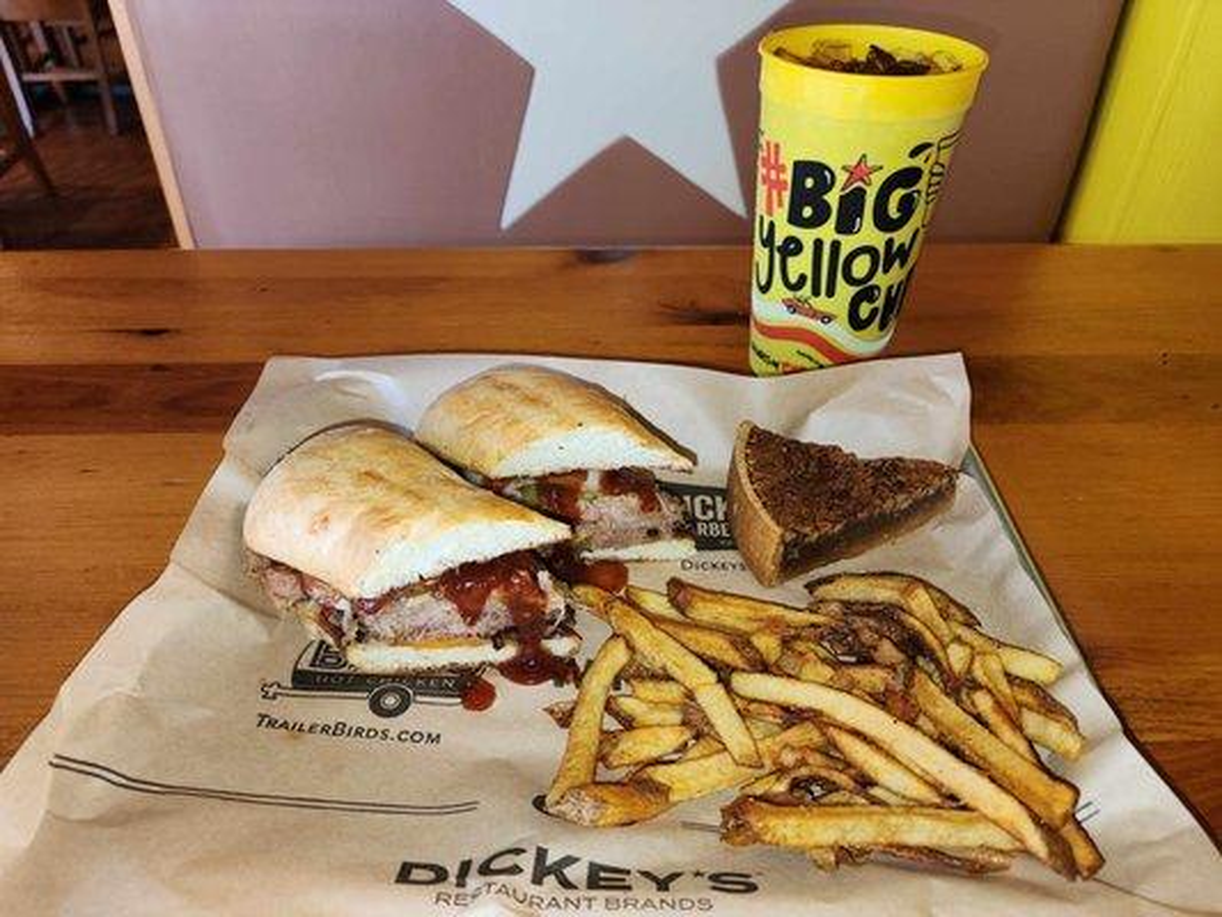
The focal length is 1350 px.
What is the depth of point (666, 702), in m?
0.473
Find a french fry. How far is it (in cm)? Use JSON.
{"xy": [913, 755], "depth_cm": 43.9}
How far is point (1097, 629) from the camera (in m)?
0.494
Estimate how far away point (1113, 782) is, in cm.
43.7
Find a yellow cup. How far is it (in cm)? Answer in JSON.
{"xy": [847, 191], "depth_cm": 53.6}
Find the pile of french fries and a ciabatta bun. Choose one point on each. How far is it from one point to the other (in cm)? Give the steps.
Pile of french fries: pixel (826, 725), depth: about 45.4 cm
Ciabatta bun: pixel (381, 514), depth: about 49.6 cm
Offset in the image plane: about 17.2 cm
Depth offset = 49.6 - 45.4 = 4.2 cm
Distance = sqrt(offset in the image plane^2 + depth offset^2) = sqrt(17.2^2 + 4.2^2) = 17.7 cm
